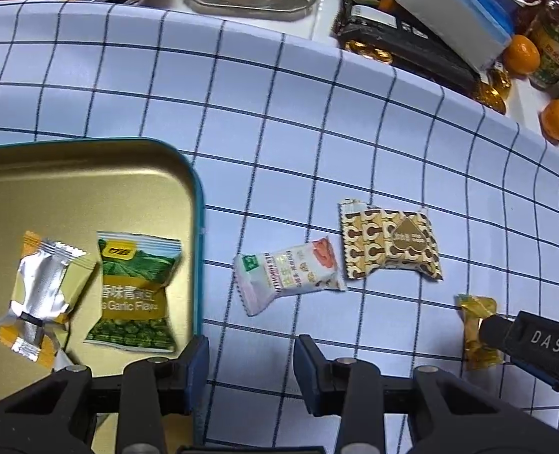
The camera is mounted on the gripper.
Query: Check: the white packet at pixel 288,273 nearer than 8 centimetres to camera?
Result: Nope.
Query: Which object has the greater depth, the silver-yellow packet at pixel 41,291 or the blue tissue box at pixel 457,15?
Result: The blue tissue box is the farther one.
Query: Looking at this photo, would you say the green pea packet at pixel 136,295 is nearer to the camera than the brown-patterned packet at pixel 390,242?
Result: Yep.
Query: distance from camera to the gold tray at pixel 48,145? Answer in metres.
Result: About 0.20 metres.
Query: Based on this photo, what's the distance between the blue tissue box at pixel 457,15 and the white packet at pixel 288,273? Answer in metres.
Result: Around 0.25 metres, point to point.
